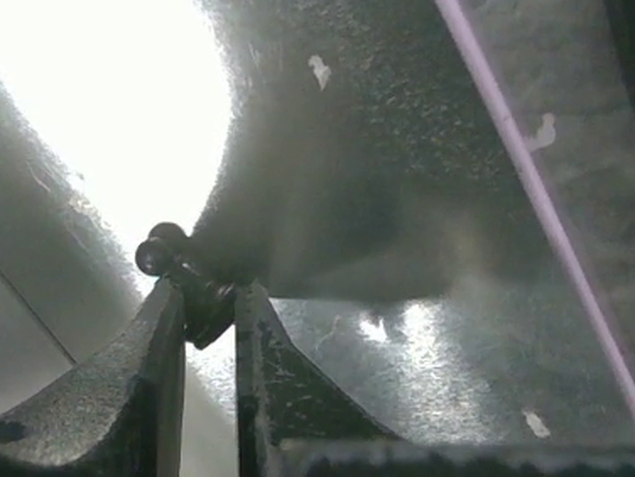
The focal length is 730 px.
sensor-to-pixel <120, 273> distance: 157mm
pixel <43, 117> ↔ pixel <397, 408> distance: 100mm
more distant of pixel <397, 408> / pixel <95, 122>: Pixel <397, 408>
